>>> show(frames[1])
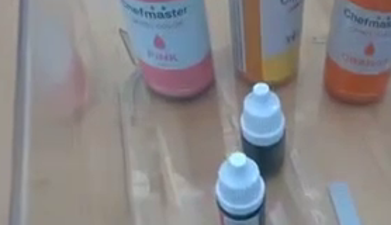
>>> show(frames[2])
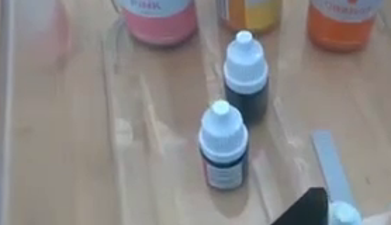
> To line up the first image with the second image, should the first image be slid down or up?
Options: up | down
up
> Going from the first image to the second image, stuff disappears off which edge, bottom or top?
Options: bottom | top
top
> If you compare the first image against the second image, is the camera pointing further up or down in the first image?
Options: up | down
up
